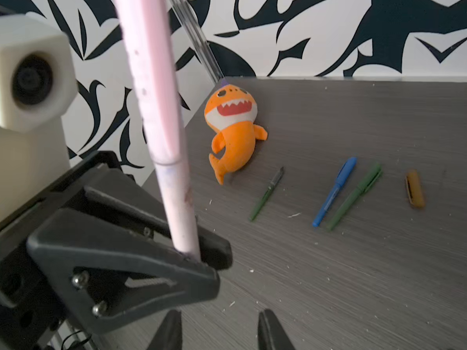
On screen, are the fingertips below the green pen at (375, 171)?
yes
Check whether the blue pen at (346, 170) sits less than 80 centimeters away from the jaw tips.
yes
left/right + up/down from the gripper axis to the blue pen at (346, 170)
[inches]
right by 8.7 and down by 4.5
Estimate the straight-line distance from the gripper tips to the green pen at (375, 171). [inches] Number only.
16.8
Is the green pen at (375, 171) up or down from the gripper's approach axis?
down
